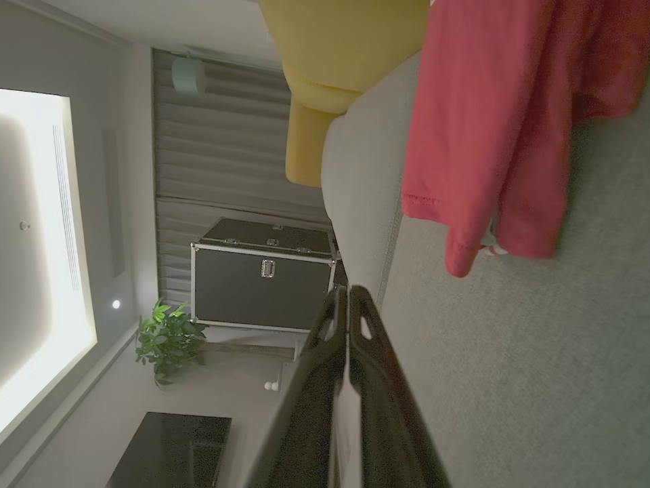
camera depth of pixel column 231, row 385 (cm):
327
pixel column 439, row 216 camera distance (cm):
24
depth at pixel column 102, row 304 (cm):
343
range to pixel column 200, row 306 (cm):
282
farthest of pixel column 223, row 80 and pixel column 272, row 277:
pixel column 223, row 80
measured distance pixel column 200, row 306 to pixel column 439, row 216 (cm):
287
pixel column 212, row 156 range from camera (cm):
358
